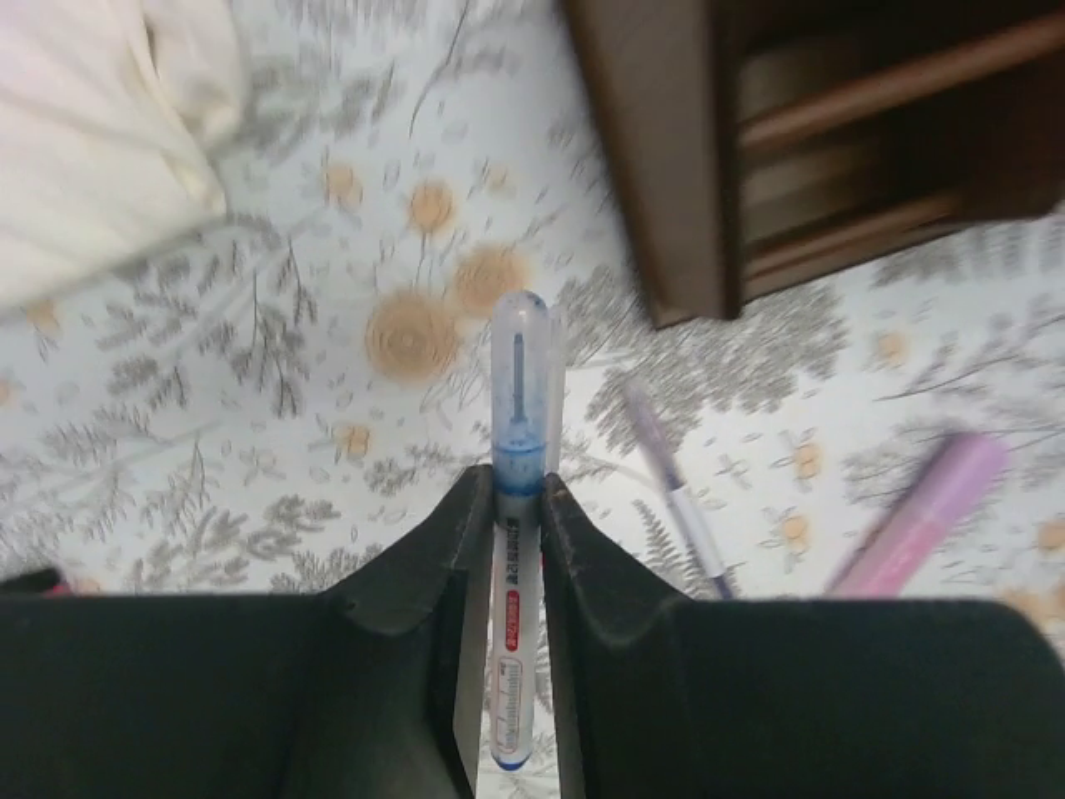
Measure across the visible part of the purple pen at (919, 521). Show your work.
Physical span ≈ 2.3 cm
Endpoints: (900, 506), (942, 540)
Span in pixels = sqrt((942 - 900)^2 + (540 - 506)^2) = 54 px
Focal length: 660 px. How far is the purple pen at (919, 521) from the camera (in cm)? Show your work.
Depth = focal length * physical span / span in pixels = 660 * 2.3 / 54 = 28.1 cm
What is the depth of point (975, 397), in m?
0.291
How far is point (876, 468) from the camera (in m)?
0.298
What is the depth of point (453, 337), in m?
0.274
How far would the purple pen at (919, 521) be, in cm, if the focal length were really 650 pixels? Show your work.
Depth = focal length * physical span / span in pixels = 650 * 2.3 / 54 = 27.7 cm
